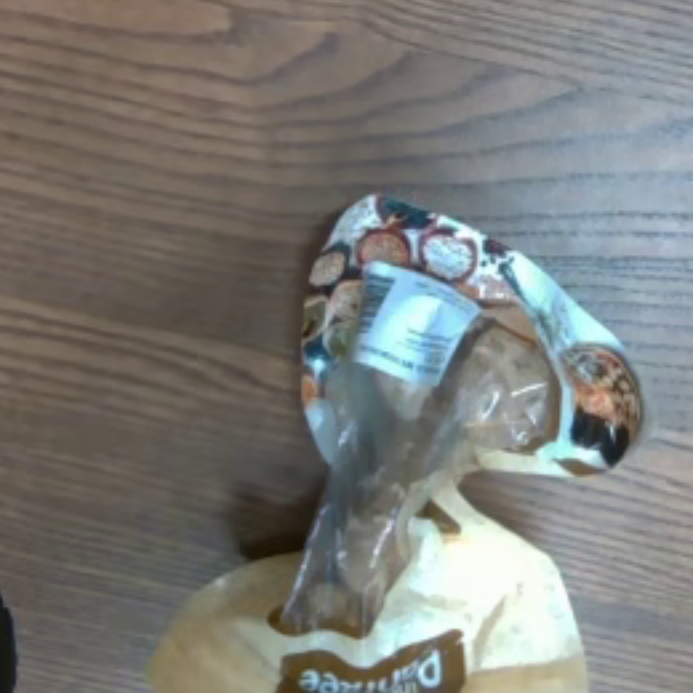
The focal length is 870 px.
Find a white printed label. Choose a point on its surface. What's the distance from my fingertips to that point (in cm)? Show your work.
Where the fingertips would meet: at (448, 635), depth ≈ 9.5 cm
White printed label: at (414, 321), depth ≈ 29.0 cm
Forward = object depth - fingertip depth = 29.0 - 9.5 = 19.5 cm
Right of the fingertips ≈ -1.3 cm
Down from the fingertips ≈ -3.6 cm
Straight-line distance = √(forward² + right² + down²) = √(19.5² + (-1.3)² + (-3.6)²) = 19.9 cm
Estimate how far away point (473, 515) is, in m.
0.302
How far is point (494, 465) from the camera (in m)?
0.295
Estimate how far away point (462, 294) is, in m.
0.294
